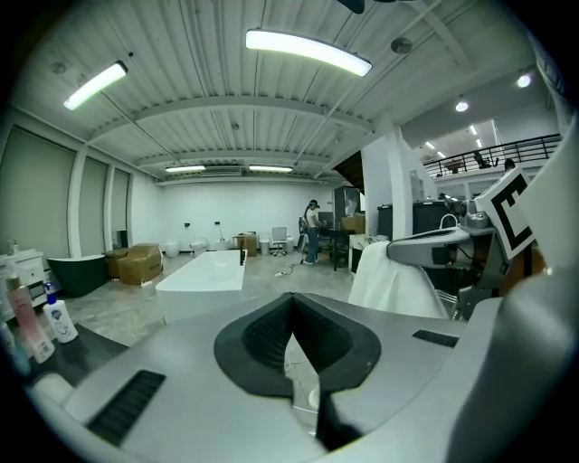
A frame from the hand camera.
[INFO] point (345, 115) range from camera: 1.8 m
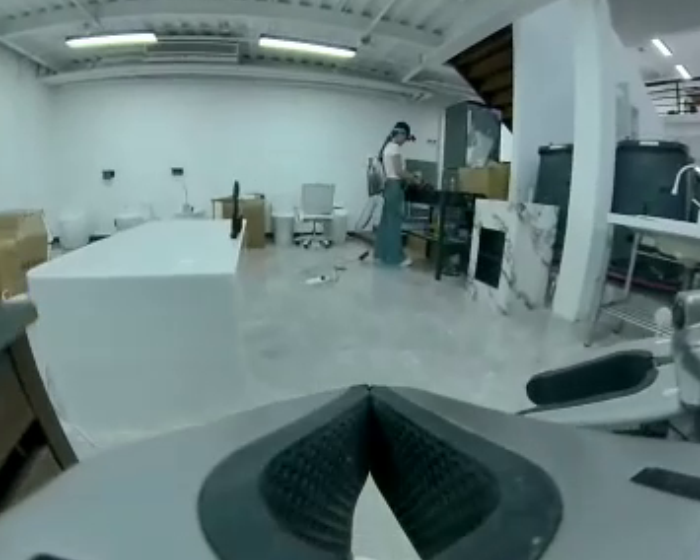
[INFO] point (121, 135) range from camera: 3.6 m
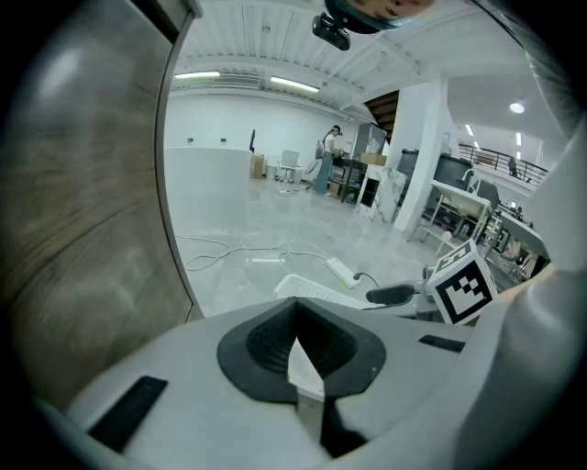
[INFO] point (271, 139) range from camera: 4.0 m
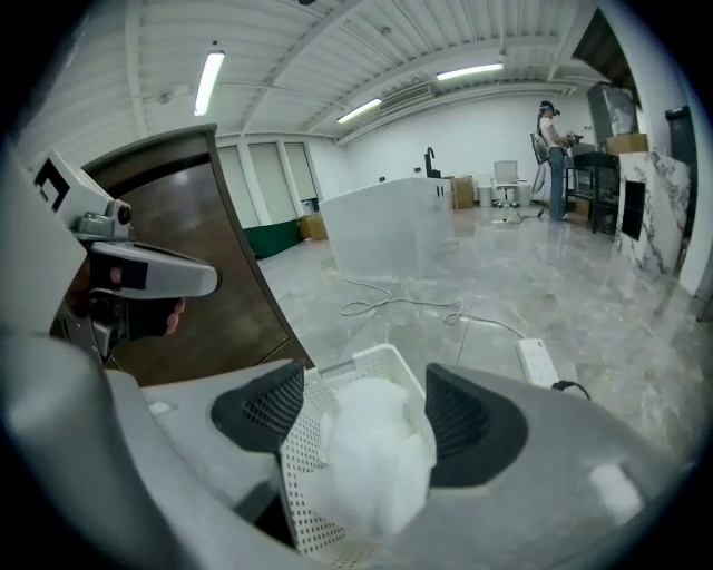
[INFO] point (339, 386) range from camera: 0.3 m
